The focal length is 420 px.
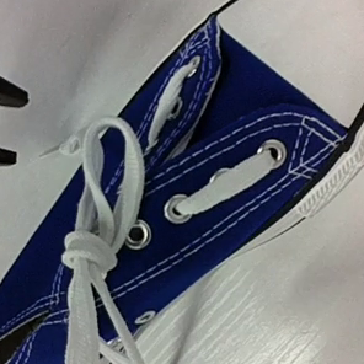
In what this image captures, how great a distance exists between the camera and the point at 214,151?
5.14 inches

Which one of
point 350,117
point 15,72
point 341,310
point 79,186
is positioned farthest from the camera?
point 15,72

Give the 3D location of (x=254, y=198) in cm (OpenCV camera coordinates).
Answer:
(2.4, 0.5, 13.5)

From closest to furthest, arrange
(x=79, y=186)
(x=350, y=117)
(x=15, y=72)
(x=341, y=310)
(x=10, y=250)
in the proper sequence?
(x=350, y=117)
(x=341, y=310)
(x=79, y=186)
(x=10, y=250)
(x=15, y=72)

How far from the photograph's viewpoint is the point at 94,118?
227 mm

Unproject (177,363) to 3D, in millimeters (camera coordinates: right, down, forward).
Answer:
(-2, 84, 184)

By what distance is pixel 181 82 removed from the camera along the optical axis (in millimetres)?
157

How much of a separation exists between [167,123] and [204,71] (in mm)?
23

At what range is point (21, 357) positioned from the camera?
5.67 inches

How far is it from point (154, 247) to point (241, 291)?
5.8cm

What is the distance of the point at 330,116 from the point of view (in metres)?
0.13

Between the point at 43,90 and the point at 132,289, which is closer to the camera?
the point at 132,289

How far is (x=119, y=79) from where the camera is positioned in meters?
0.22

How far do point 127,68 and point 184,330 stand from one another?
13.7cm

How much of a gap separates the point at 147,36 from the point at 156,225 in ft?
0.41

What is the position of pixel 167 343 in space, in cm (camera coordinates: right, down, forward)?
(-0.6, 7.5, 18.8)

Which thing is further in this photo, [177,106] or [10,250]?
[10,250]

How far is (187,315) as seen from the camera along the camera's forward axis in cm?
18.5

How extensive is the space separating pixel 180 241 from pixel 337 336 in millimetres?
77

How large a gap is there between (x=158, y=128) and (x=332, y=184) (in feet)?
0.22

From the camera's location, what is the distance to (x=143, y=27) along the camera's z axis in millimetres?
220

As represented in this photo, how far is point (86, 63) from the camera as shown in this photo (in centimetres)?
23.6

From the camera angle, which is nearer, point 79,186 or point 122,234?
point 122,234
